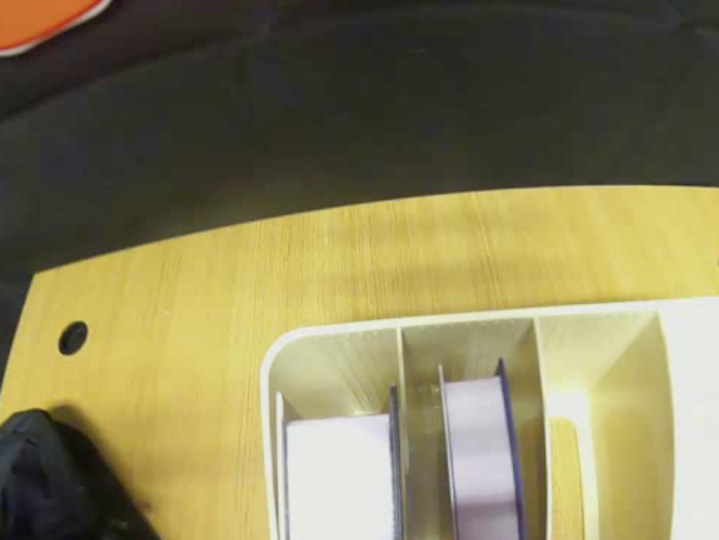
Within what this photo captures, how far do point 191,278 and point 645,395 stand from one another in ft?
1.670

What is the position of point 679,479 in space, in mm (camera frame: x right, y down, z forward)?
(194, 125, 207)

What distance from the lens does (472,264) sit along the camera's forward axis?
1.637 feet

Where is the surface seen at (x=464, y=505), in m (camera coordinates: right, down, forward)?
(0.044, 0.103, 0.163)

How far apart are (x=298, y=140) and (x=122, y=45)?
0.194 meters

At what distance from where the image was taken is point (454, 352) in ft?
0.991

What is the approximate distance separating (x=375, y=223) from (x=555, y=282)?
21.6 centimetres

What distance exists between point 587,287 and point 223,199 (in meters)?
0.412

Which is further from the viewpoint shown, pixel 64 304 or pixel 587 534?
pixel 64 304

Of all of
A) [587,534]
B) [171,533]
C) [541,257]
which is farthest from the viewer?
[541,257]

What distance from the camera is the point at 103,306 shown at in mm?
578

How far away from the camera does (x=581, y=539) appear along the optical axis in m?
0.312

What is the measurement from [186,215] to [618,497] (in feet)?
1.841

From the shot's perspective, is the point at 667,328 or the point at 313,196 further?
the point at 313,196

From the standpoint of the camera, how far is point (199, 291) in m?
0.553

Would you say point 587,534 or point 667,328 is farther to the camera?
point 587,534

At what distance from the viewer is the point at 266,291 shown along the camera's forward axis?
53.2 cm

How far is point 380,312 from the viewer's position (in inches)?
19.14

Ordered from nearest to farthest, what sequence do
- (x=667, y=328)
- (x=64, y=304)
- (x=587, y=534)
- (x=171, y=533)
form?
(x=667, y=328), (x=587, y=534), (x=171, y=533), (x=64, y=304)

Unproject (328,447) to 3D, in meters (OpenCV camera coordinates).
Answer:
(-0.010, 0.063, 0.139)

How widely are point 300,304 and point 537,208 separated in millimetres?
301

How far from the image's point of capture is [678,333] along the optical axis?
24.7 centimetres

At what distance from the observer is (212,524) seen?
0.384 meters
